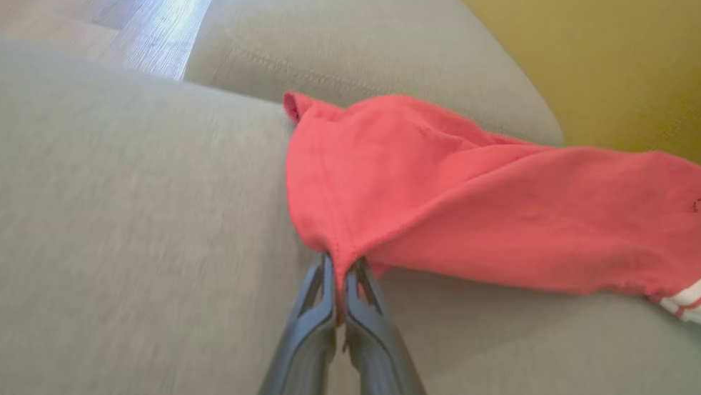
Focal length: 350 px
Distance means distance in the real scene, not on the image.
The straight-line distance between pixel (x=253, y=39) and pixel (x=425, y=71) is 22.0 centimetres.
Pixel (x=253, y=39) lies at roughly 40.7 centimetres from the camera.
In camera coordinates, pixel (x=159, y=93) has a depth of 22.9 centimetres.
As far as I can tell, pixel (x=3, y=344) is 10.1 centimetres from the camera.
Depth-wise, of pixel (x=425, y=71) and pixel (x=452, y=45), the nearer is pixel (x=425, y=71).
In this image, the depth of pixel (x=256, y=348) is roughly 12.7 centimetres.
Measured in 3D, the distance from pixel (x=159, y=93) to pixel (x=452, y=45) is 46.7 centimetres.
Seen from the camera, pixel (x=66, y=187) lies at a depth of 15.1 centimetres.
